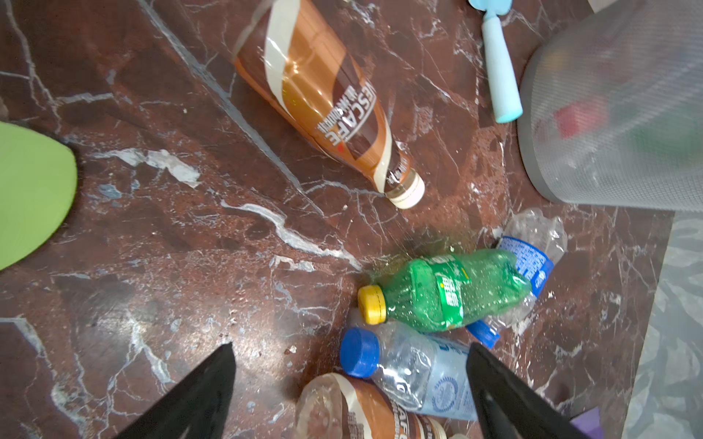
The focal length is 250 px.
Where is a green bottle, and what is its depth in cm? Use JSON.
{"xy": [443, 291], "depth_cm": 20.5}
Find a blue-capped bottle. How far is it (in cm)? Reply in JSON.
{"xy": [413, 364], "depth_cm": 19.4}
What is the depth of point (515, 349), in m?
0.337
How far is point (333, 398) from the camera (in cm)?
17.4
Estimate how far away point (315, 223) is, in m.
0.208
